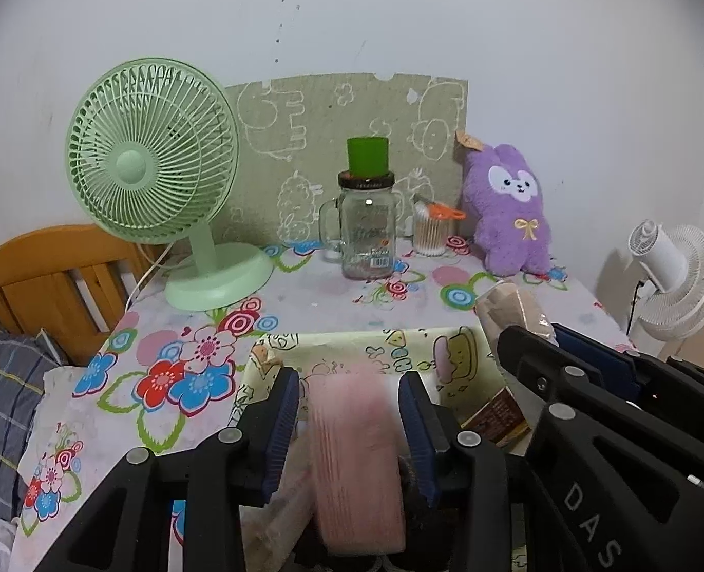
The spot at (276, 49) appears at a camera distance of 375 millimetres.
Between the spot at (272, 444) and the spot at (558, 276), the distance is 501 millimetres.
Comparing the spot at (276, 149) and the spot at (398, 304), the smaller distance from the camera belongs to the spot at (398, 304).
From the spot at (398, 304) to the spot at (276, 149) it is 312 millimetres.
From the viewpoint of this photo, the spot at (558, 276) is 427 millimetres away.
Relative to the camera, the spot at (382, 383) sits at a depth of 116 millimetres.
